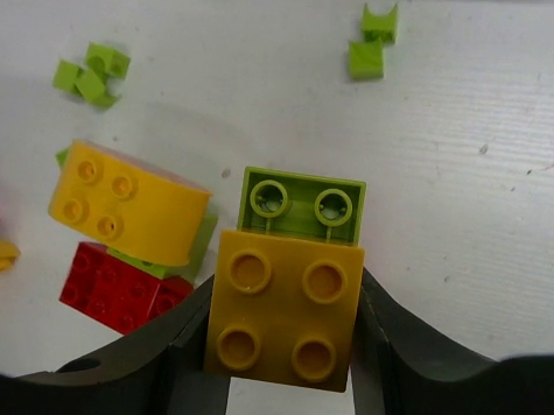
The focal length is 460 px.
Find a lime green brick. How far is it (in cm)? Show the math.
Position in the image: (366, 54)
Opposite edges: (366, 42), (366, 79)
Size in the image = 79 - 42 = 37 px
True size ≈ 1.7 cm
Depth = focal length * true size / size in the image = 460 * 1.7 / 37 = 21.1 cm
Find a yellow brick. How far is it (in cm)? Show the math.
Position in the image: (286, 293)
Opposite edges: (273, 382), (294, 237)
Size in the image = sqrt((294 - 273)^2 + (382 - 237)^2) = 147 px
True size ≈ 3.3 cm
Depth = focal length * true size / size in the image = 460 * 3.3 / 147 = 10.3 cm
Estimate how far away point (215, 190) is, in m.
0.246
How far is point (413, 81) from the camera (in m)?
0.225
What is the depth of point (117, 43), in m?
0.259
